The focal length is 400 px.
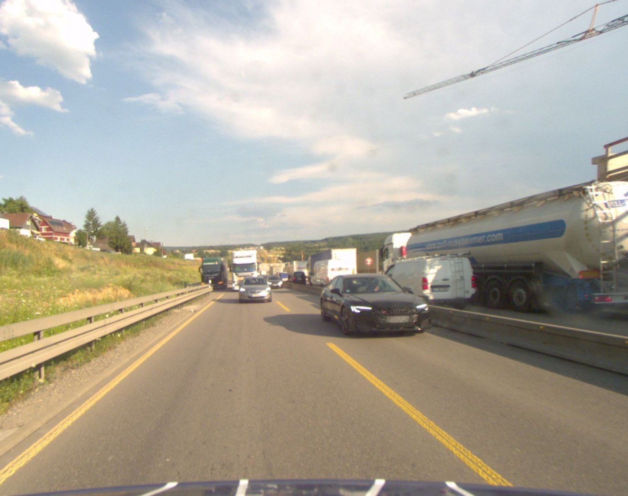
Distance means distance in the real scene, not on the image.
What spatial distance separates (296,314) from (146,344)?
278 inches

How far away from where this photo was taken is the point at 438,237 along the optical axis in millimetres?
19939

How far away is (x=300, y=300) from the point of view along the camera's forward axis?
2347cm

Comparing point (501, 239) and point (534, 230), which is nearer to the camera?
point (534, 230)

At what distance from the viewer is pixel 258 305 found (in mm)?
20542

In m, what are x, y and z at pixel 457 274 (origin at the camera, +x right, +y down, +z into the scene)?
(4.38, 0.91, 13.77)

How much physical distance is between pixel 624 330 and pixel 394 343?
6.01 metres

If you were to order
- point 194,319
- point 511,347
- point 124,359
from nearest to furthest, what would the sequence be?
point 124,359 < point 511,347 < point 194,319

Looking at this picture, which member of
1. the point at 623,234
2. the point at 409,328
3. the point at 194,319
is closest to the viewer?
the point at 409,328

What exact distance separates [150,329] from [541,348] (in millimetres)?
9581

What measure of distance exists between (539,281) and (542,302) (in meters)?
0.68

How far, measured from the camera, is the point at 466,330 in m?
9.79

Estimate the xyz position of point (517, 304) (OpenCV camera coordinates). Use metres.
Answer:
(6.51, 1.95, 14.61)

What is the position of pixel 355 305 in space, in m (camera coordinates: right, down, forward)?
(0.92, 1.42, 10.05)

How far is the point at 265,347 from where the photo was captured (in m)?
8.77

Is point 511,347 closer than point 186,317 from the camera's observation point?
Yes

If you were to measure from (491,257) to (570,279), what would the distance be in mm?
3101

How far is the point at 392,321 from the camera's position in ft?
33.1

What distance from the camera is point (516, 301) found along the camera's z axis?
48.2 feet

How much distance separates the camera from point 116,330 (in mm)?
7828

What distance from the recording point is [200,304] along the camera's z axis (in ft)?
70.7

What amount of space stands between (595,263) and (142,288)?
2483cm

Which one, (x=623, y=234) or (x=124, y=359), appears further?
(x=623, y=234)
